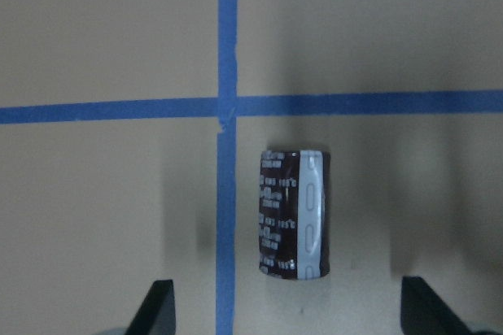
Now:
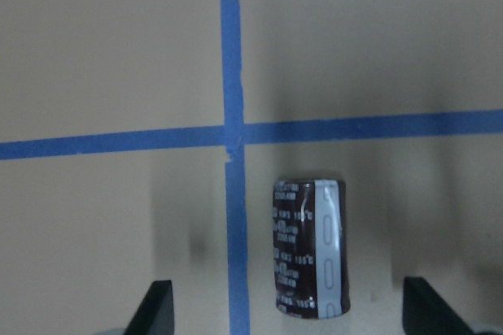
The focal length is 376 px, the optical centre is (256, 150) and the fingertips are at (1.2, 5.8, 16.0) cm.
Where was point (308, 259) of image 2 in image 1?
[290, 223]
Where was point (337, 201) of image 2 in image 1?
[321, 170]
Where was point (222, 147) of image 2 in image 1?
[215, 118]
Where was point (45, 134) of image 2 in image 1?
[45, 100]
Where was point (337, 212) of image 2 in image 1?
[320, 181]
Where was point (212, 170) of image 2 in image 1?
[205, 140]
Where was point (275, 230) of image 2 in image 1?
[261, 197]
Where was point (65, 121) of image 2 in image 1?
[65, 88]
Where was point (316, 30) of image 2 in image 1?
[310, 8]
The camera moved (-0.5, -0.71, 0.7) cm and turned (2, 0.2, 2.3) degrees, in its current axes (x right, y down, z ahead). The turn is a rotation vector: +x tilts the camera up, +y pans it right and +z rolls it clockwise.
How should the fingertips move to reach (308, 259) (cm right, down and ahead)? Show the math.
Same point in image 1: (290, 223)
Lens distortion: small
With the camera's turn undone = (290, 223) rotated by (-2, -0.2, -2.3) degrees = (292, 235)
Parallax in y = 235 - 259 = -24 px
Pixels from centre = 235 - 150 = 85 px
Depth = (focal length × move down - pixels from centre × move ahead) / parallax = (376 × (-0.71) - 85 × 0.7) / (-24) = (-266.96 - 59.5) / (-24) = -326.46 / (-24) = 13.6 cm
Right of the camera = (x - centre x) × depth / focal length = (308 - 256) × 13.6 / 376 = 1.9 cm
Down from the camera = (y - centre y) × depth / focal length = (259 - 150) × 13.6 / 376 = 3.9 cm
From the fingertips = (right, down, depth) - fingertips = (1.9, 3.9, 13.6) - (1.2, 5.8, 16.0) = (0.7, -1.9, -2.4) cm
Is that point where the fingertips would close? no
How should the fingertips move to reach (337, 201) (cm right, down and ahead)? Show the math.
Same point in image 1: (321, 170)
Lens distortion: small
With the camera's turn undone = (321, 170) rotated by (-2, -0.2, -2.3) degrees = (321, 181)
Parallax in y = 181 - 201 = -20 px
Pixels from centre = 181 - 150 = 31 px
Depth = (focal length × move down - pixels from centre × move ahead) / parallax = (376 × (-0.71) - 31 × 0.7) / (-20) = (-266.96 - 21.7) / (-20) = -288.66 / (-20) = 14.4 cm
Right of the camera = (x - centre x) × depth / focal length = (337 - 256) × 14.4 / 376 = 3.1 cm
Down from the camera = (y - centre y) × depth / focal length = (201 - 150) × 14.4 / 376 = 2.0 cm
From the fingertips = (right, down, depth) - fingertips = (3.1, 2.0, 14.4) - (1.2, 5.8, 16.0) = (1.9, -3.8, -1.6) cm
Is that point where the fingertips would close? no
